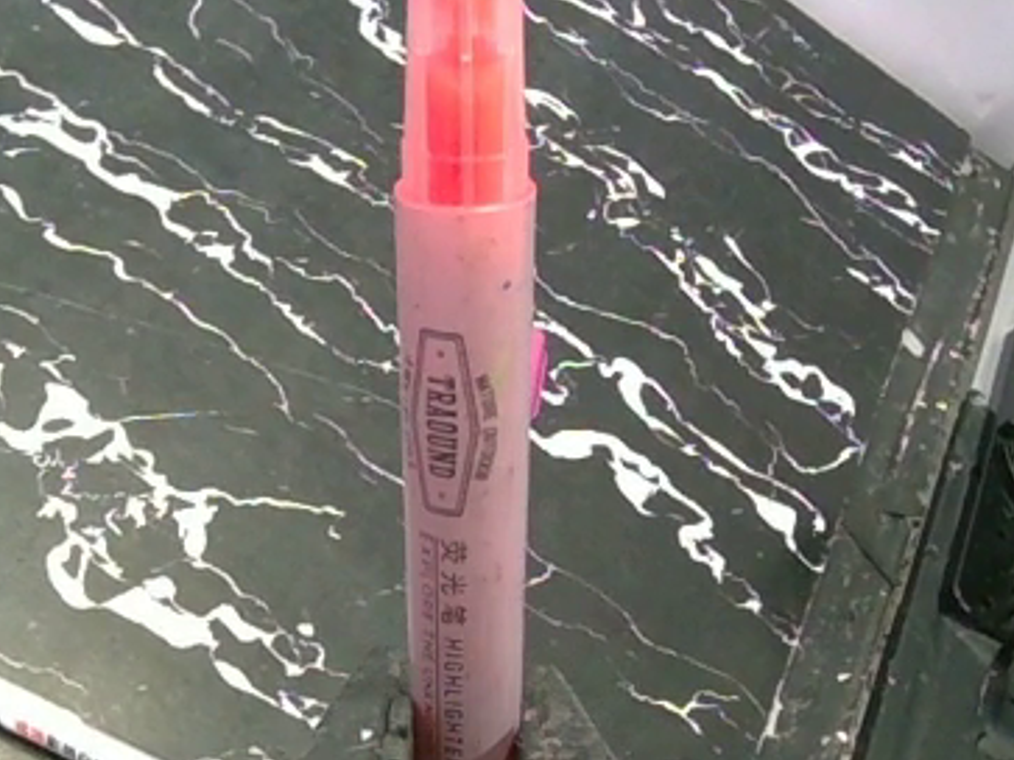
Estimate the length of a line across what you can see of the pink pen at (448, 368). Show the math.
True size ≈ 1.0 cm
Endpoints: (403, 368), (532, 368)
Size in pixels = 532 - 403 = 129 px
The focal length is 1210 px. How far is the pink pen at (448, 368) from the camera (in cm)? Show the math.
Distance from the camera = focal length * true size / size in pixels = 1210 * 1.0 / 129 = 9.4 cm
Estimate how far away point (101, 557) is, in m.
0.340
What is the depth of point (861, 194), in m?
0.600
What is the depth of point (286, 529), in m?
0.369
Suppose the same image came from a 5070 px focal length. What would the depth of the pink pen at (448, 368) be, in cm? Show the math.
Distance from the camera = focal length * true size / size in pixels = 5070 * 1.0 / 129 = 39.3 cm
